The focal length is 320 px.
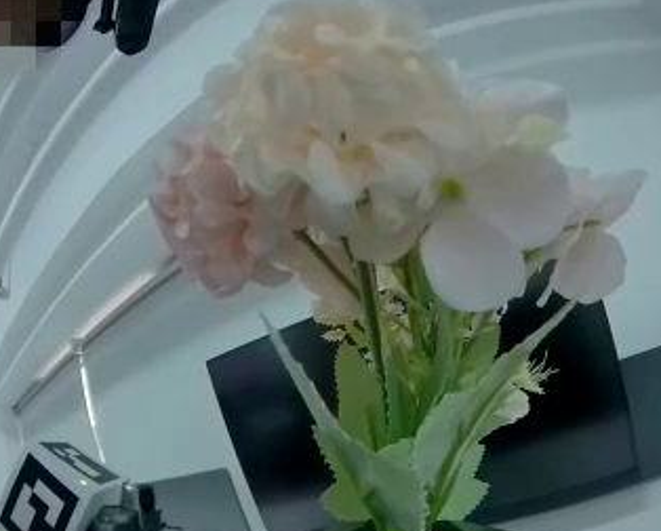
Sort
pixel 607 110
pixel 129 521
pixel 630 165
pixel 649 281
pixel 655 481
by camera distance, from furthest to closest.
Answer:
pixel 607 110 → pixel 630 165 → pixel 649 281 → pixel 655 481 → pixel 129 521

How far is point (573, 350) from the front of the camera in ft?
1.026

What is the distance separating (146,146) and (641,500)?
5.143 feet

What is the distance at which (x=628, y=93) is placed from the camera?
535 mm

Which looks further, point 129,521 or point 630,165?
point 630,165

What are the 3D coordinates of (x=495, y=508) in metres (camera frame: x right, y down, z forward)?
(0.214, 0.322, 0.303)

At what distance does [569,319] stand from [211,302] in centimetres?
108.2

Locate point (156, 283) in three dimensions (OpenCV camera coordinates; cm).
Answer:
(-70.8, 4.5, 129.7)

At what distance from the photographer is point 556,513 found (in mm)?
345

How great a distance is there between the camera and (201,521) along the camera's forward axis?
66.1 cm

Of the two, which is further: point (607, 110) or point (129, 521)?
point (607, 110)

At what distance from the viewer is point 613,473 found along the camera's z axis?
0.247 meters

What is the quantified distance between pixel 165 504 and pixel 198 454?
296 millimetres

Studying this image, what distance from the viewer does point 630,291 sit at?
436 mm

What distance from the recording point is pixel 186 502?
0.693 m

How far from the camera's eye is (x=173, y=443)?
110.0cm

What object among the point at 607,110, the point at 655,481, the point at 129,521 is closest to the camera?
the point at 129,521

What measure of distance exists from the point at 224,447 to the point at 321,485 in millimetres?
725

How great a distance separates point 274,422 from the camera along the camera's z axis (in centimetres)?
45.6

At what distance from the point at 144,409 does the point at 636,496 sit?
1.643m

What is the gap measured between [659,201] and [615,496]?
59.7 cm

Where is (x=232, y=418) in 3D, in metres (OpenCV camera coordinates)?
(-0.172, 0.241, 0.491)
